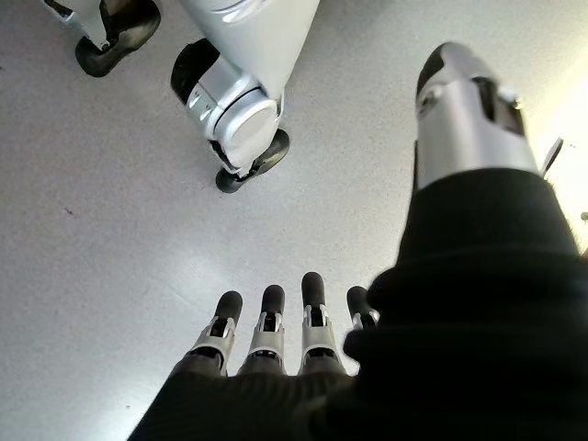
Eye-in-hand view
lens-to-spot at pixel (66, 87) distance	59.6 cm
the spot at pixel (363, 129) depth value	67.8 cm
lens-to-spot at pixel (87, 150) distance	61.6 cm
the spot at pixel (389, 50) depth from viewpoint	66.0 cm
the spot at pixel (344, 316) observed depth	72.7 cm
